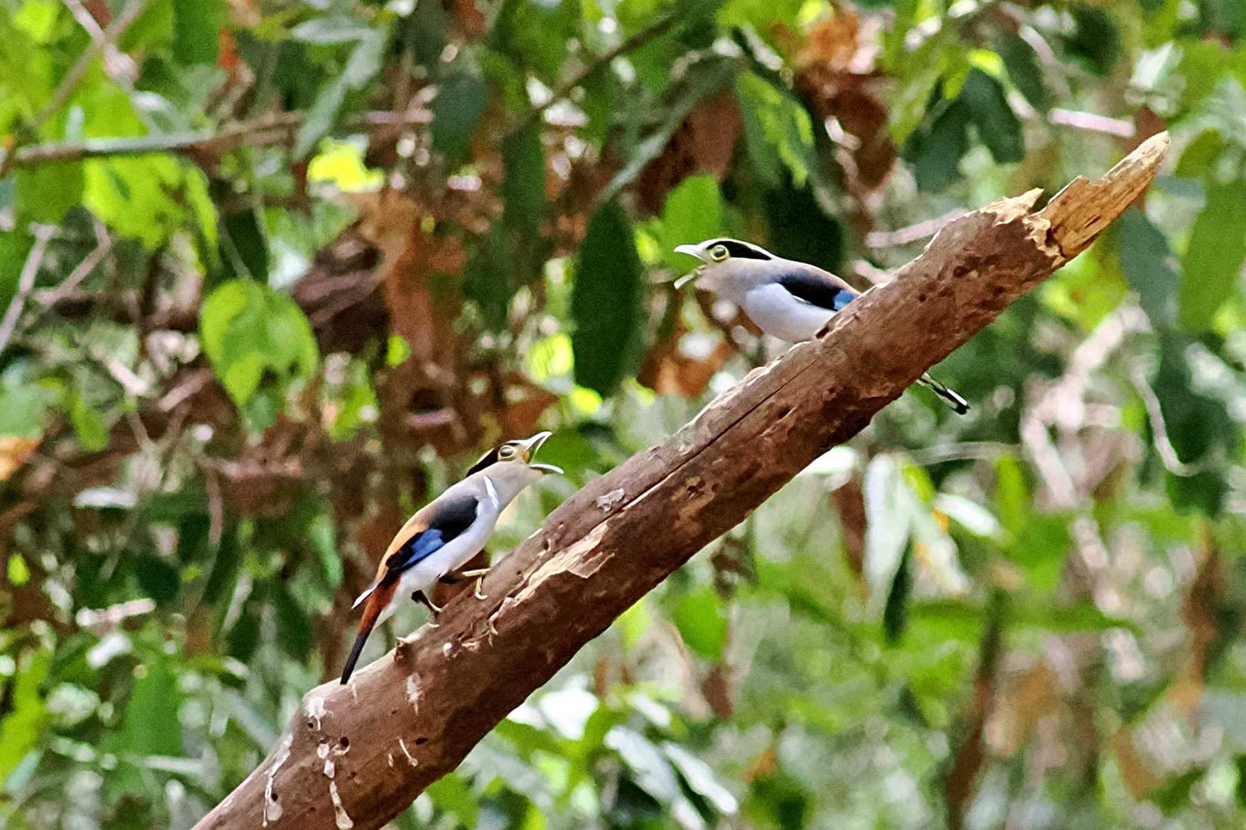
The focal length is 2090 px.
**What would you say the width of the green leaf at pixel (606, 301) is? No need to be exact.**
roughly 5 cm

**When you look at this picture and think about how far things are from the camera, which would you say is nearer, the perched bird at pixel (780, 293) or the green leaf at pixel (606, 301)?**
the perched bird

**real length of the perched bird at pixel (780, 293)? No need to be exact.**
roughly 16 cm

**Give me the range from the camera to the thin twig at pixel (208, 140). No need to be exact.**
roughly 155 cm

**Does the thin twig at pixel (208, 140) measure less than 3 cm from side to side? True or false?**
true

